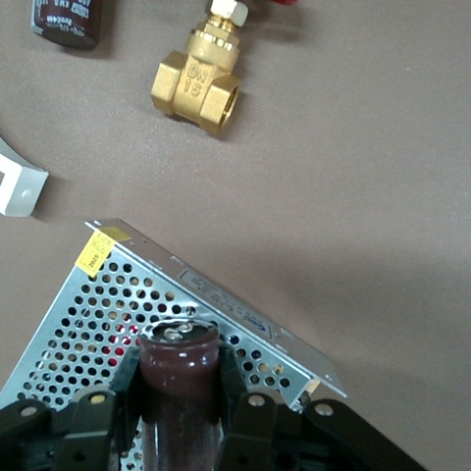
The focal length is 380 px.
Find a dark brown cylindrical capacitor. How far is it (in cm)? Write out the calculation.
Pixel: (66, 22)
Opposite edges: (31, 24), (99, 24)
Apparent span = 99 - 31 = 68 px
Real span ≈ 2.9 cm
Distance = focal length * real span / apparent span = 380 * 2.9 / 68 = 16.2 cm
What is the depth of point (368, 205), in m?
0.181
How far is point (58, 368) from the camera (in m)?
0.168
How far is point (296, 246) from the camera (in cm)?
18.7
